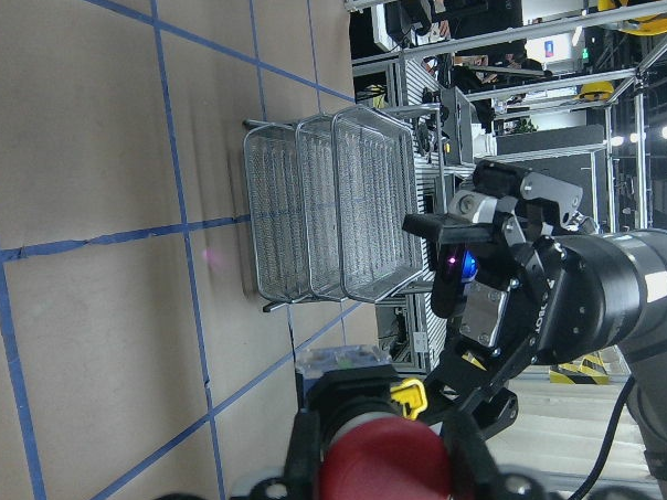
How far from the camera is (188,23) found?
0.652 m

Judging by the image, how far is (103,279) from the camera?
0.504 m

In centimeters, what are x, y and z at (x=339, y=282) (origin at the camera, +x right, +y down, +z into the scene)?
(0.9, 4.7, 75.4)

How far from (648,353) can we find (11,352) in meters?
0.481

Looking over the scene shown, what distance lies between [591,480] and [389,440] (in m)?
0.309

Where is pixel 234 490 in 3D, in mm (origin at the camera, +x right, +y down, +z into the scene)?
(-134, 327, 691)

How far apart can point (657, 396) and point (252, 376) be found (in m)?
0.532

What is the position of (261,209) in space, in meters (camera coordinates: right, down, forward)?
(-0.108, -0.061, 0.770)

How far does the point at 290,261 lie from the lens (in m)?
0.777

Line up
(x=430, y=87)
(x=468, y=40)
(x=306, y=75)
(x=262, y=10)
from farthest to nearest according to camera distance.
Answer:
(x=430, y=87), (x=468, y=40), (x=306, y=75), (x=262, y=10)

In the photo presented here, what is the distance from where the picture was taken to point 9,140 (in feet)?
1.386

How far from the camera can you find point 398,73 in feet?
5.983

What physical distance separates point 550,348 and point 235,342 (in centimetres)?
50.6

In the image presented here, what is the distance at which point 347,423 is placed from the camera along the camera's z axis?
0.481 ft

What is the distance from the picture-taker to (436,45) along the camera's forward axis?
1.728 metres

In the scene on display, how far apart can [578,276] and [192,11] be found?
59.0cm

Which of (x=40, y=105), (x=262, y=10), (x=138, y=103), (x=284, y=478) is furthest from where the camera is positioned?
(x=262, y=10)

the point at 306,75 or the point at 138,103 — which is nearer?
the point at 138,103

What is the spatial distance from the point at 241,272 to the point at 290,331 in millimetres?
182

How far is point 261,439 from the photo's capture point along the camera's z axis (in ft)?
2.498

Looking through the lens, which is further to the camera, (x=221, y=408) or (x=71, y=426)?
(x=221, y=408)

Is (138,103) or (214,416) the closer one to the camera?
(138,103)

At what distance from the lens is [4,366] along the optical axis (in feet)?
1.336
